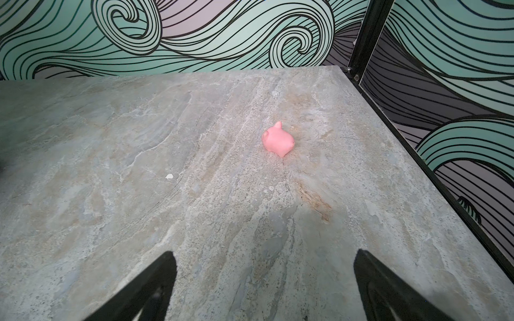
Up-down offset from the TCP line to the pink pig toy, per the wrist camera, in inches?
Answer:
Up: 0.2 inches.
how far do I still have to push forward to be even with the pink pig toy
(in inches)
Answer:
5.8 inches.
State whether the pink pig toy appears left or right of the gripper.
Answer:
Right.
